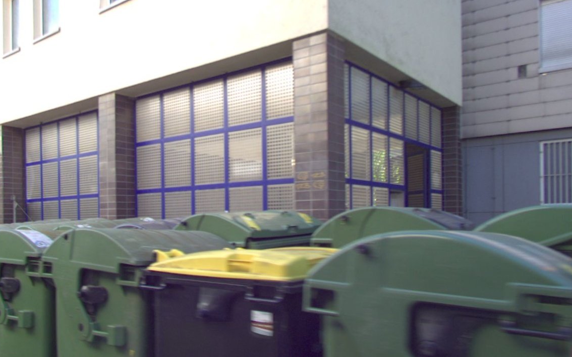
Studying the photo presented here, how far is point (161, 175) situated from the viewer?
8.90 metres

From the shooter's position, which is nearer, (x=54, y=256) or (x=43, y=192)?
(x=54, y=256)

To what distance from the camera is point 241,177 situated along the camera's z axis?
7919 millimetres

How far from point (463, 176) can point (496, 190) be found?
26.4 inches

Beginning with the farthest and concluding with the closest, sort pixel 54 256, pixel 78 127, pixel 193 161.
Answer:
pixel 78 127 > pixel 193 161 > pixel 54 256

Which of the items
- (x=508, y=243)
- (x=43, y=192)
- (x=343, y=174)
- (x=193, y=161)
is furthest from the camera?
(x=43, y=192)

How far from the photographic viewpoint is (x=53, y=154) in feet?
35.8

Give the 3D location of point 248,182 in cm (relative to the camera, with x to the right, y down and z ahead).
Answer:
(-58, 7, 782)

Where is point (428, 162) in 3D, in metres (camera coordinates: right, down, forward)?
(2.83, -0.30, 10.94)

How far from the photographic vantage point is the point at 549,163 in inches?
432

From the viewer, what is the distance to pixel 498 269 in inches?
75.7

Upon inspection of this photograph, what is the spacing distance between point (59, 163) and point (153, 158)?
3.19 m

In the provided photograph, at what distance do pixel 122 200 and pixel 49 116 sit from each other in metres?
3.32

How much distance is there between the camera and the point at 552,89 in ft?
35.7

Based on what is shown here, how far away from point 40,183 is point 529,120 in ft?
34.9

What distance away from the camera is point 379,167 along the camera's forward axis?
8559 mm

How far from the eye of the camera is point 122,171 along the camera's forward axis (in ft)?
29.7

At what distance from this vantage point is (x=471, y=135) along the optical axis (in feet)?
38.0

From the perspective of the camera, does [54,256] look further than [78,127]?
No

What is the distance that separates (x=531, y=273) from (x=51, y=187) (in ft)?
36.2

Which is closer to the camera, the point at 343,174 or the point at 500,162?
the point at 343,174

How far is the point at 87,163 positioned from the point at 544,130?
30.4 ft

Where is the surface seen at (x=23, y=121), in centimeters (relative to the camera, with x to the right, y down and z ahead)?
(-613, -132, 1110)
